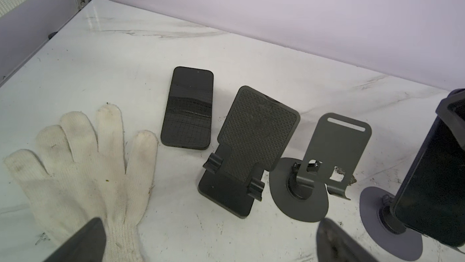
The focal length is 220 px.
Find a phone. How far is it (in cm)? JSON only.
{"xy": [189, 105], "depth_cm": 36.4}
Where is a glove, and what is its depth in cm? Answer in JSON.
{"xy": [80, 186], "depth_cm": 25.8}
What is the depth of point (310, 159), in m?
0.26
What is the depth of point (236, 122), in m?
0.25
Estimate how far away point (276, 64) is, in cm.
46.8
